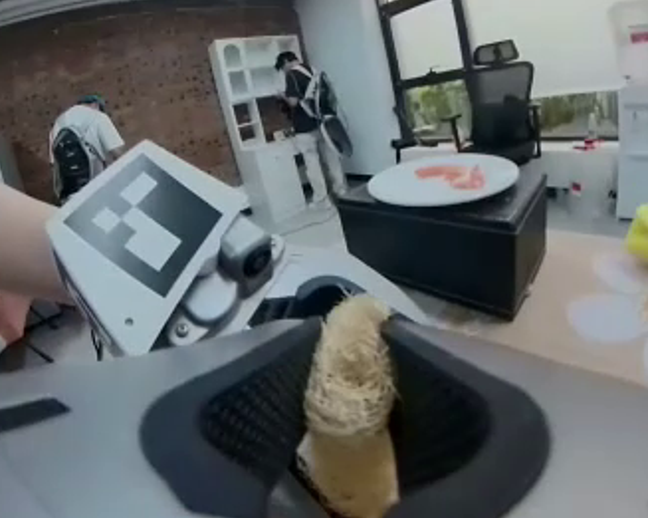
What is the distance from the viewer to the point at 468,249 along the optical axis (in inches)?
9.01

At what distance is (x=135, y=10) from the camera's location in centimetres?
201.5

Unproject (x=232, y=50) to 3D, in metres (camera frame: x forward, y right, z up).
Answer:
(2.470, -0.987, 2.025)

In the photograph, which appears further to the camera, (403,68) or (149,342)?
(403,68)

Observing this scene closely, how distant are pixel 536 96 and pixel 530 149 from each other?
28.48 inches

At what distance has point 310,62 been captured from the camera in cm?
320.3

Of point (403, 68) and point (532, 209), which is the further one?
point (403, 68)

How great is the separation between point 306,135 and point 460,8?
189.2cm

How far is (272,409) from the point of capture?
9.1 cm

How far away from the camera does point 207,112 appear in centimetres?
274.8

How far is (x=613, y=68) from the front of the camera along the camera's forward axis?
126.1 centimetres

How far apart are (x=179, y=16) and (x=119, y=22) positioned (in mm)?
604

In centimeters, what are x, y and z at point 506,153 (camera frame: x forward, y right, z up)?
(165.2, 120.1, 63.8)

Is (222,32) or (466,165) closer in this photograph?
(466,165)

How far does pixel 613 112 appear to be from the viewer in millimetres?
1453

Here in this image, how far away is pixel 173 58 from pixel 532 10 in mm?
3346

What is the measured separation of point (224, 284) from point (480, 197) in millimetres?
196

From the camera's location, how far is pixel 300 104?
2.480 metres

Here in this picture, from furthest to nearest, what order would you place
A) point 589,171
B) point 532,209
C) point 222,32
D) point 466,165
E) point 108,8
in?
point 222,32
point 108,8
point 589,171
point 466,165
point 532,209

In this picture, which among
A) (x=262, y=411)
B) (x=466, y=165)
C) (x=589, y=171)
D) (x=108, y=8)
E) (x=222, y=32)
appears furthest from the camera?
(x=222, y=32)

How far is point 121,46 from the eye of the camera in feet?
6.895

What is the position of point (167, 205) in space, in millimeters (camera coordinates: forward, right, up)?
(132, -73, 22)

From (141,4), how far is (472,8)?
10.494ft
